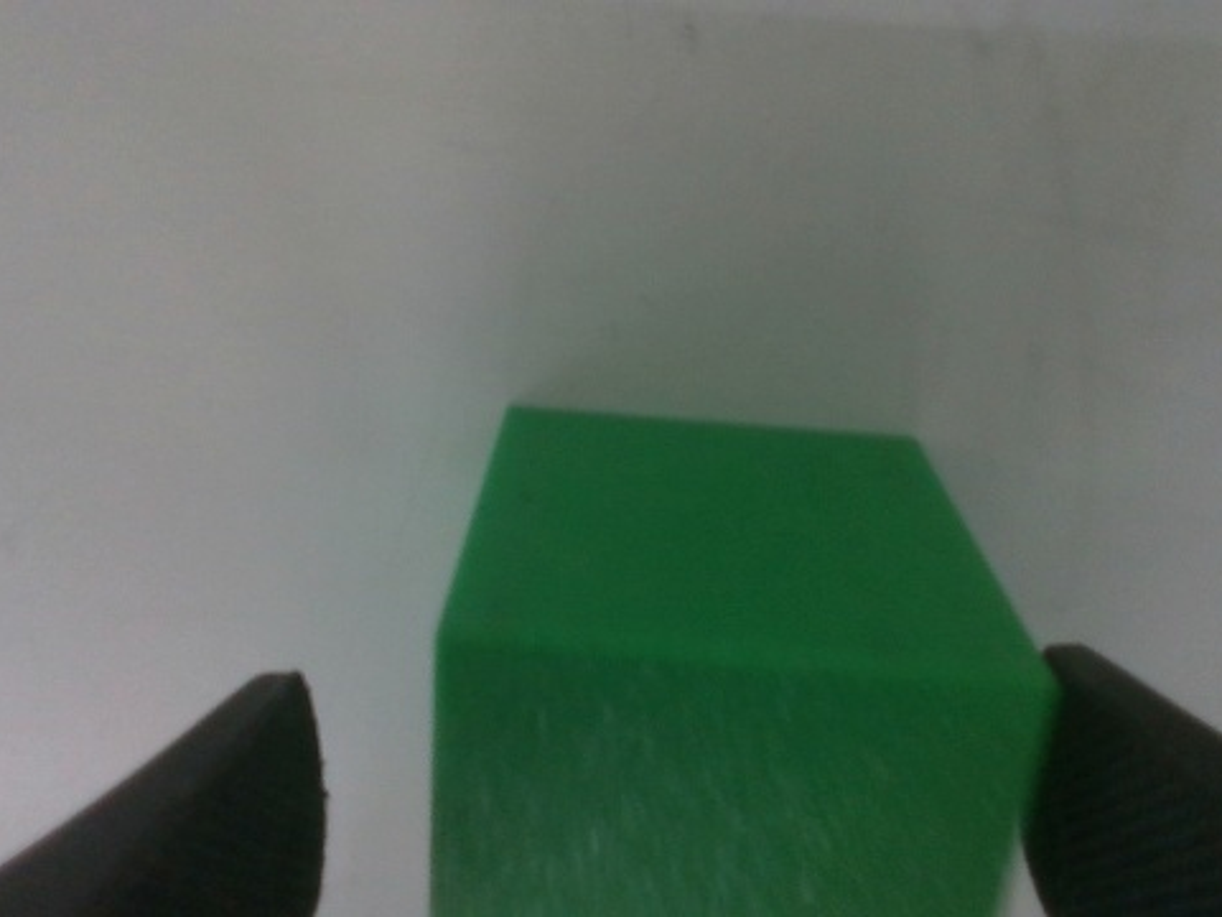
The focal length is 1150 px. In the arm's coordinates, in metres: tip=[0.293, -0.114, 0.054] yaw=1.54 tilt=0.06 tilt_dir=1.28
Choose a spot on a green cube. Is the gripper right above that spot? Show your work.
Green cube: at (734, 666)
Going straight down, the gripper lands at: (681, 759)
Error right in the picture ≈ 0.003 m
Error up in the picture ≈ 0.021 m
Picture right, in the arm's axes = (cos(yaw), sin(yaw)) = (cos(1.54), sin(1.54)) = (0.031, 1.000)
Picture up, in the arm's axes = (-sin(yaw), cos(yaw)) = (-1.000, 0.031)
Move = error right × picture right + error up × picture up = 0.003 × (0.031, 1.000) + 0.021 × (-1.000, 0.031) = (-0.021, 0.004) m
Goal = tip + move = (0.293, -0.114) + (-0.021, 0.004) = (0.272, -0.110) m
Distance to move = √((-0.021)² + 0.004²) = 0.021 m
Lined up (within 0.02 m)? 0.021 ≥ 0.02, so no
